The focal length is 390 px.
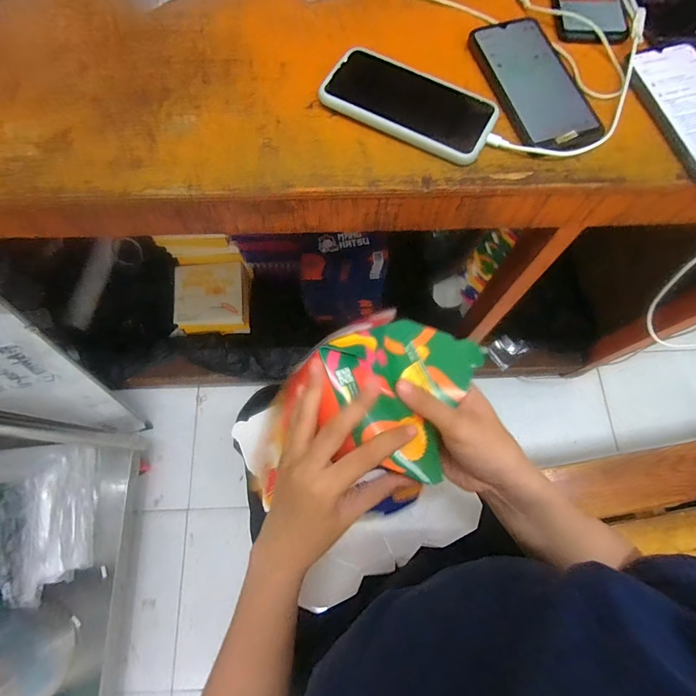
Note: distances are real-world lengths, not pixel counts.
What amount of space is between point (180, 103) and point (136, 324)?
857 millimetres

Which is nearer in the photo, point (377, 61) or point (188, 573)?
point (377, 61)

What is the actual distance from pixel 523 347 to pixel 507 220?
2.299ft

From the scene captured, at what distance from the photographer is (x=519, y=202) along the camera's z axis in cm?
39.1

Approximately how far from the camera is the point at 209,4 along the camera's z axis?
44.8 centimetres

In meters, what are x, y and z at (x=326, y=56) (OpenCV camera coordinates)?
(-0.024, -0.321, 0.425)

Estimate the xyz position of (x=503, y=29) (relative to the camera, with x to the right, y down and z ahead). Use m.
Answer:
(0.171, -0.350, 0.424)

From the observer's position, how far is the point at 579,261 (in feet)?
3.223

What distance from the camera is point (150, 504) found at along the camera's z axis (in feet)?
3.463

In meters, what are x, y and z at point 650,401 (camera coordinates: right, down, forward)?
(0.982, 0.174, 1.251)

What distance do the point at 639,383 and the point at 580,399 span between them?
0.240 meters

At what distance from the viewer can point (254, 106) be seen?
1.323 feet

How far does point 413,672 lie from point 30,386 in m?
1.003

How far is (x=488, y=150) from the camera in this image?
0.382 metres

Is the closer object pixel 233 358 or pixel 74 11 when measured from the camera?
pixel 74 11

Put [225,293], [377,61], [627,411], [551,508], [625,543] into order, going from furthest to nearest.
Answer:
[627,411] → [225,293] → [377,61] → [625,543] → [551,508]

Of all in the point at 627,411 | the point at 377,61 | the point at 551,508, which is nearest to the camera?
the point at 551,508

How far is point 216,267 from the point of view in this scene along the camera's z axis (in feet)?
3.394

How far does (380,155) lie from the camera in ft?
1.246

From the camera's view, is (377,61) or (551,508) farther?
(377,61)

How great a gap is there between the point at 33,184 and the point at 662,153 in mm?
610

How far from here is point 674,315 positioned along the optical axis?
2.441 feet

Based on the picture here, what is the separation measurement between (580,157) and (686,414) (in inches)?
48.36
